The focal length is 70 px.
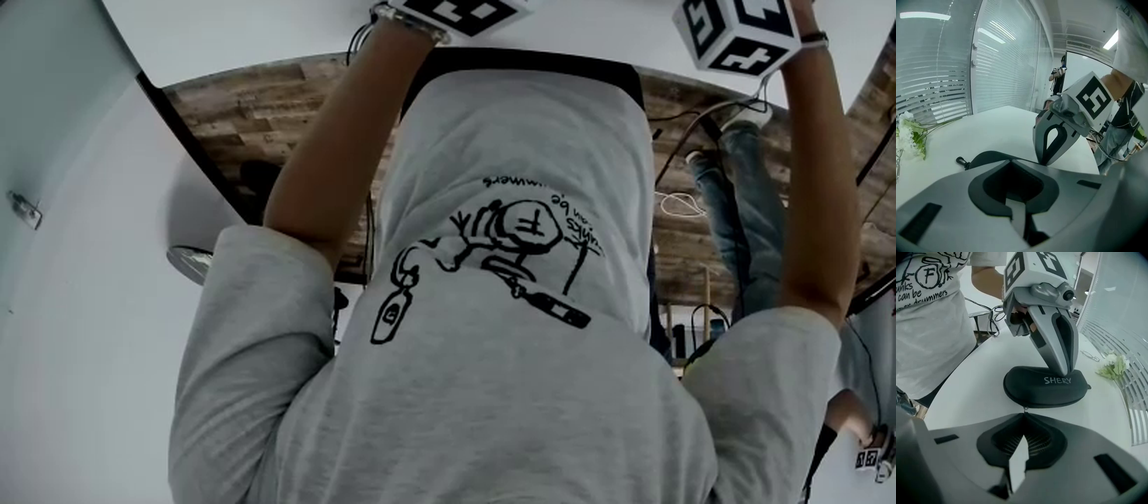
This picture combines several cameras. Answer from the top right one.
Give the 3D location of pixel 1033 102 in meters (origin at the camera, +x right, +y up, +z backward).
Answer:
(0.222, 0.465, -1.421)

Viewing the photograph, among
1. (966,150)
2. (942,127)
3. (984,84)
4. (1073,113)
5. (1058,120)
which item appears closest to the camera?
(1073,113)

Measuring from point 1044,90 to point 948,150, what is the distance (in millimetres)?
2365

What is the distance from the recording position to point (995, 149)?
195mm

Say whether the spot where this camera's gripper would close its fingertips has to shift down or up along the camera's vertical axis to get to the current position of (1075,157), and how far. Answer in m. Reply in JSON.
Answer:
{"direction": "down", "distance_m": 0.059}

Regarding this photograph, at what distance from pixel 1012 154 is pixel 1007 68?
0.637 metres

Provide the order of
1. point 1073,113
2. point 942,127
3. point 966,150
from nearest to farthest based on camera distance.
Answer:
point 1073,113
point 966,150
point 942,127

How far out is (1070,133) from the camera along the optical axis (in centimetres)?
14.2

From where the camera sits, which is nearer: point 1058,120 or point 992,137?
point 1058,120

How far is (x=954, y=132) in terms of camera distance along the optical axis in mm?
208

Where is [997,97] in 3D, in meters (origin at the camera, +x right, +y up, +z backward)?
(-0.187, 0.220, -0.527)

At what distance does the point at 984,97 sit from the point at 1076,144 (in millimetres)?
562

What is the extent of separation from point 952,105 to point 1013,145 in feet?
1.118

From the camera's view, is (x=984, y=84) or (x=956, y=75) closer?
(x=956, y=75)

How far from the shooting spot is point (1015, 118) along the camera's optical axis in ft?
1.399

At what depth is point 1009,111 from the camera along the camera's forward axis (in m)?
0.514

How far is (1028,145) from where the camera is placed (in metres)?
0.244

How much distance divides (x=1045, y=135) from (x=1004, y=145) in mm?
129

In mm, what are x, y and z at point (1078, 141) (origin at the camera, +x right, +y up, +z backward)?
(293, -76, -340)

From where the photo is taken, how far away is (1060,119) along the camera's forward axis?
5.46 inches

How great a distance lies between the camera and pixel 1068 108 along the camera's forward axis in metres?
0.110

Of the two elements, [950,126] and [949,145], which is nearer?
[949,145]

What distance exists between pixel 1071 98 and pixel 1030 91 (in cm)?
111.0

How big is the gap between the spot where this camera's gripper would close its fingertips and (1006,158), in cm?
2.7

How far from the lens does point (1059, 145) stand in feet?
0.499

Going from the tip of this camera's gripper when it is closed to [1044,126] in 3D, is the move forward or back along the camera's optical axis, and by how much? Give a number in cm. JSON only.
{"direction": "forward", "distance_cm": 3.4}

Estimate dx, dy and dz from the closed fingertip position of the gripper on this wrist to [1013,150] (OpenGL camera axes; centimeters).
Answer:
(-1.5, -1.9, -10.0)
